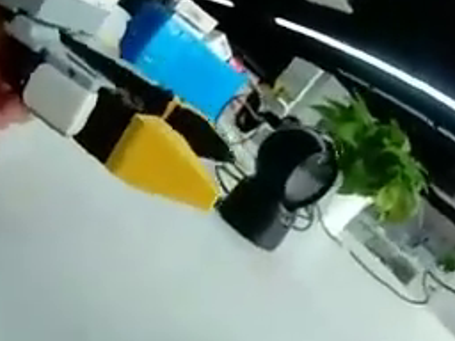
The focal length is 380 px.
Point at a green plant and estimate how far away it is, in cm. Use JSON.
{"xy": [377, 166], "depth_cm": 83.2}
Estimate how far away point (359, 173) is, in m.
0.851
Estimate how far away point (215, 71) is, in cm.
63.8
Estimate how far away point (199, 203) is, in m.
0.154
